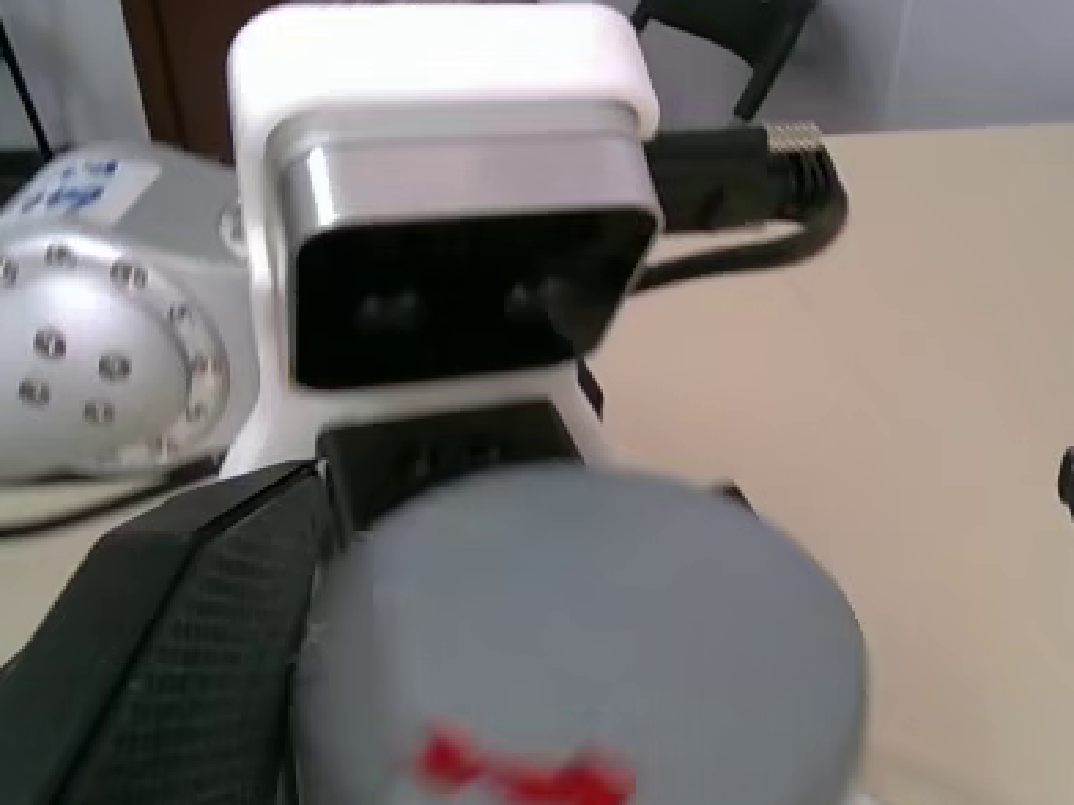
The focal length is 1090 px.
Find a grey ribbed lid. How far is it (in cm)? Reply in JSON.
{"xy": [554, 617], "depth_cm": 8.8}
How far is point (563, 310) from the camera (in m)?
0.134
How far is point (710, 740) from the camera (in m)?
0.079
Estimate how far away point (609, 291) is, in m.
0.133
